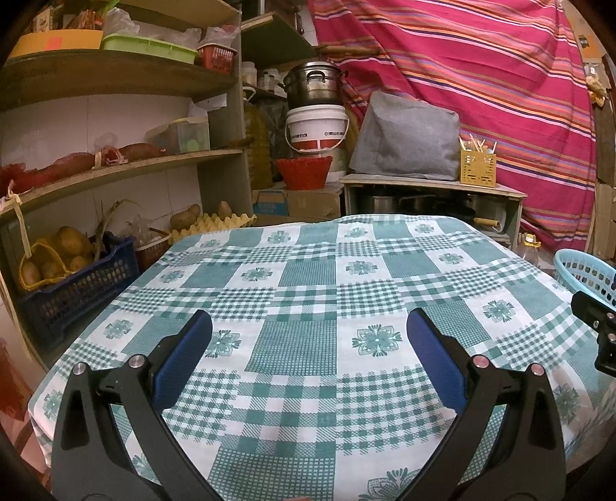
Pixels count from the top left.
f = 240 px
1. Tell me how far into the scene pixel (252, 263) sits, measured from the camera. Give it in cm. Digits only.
39.8
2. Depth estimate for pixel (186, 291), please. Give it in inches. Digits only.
12.6
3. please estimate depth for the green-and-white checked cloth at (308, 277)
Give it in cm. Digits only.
34.1
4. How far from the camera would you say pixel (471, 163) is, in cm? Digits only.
70.3
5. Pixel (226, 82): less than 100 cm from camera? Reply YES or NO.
YES
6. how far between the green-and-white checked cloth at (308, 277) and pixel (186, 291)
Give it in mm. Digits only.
186
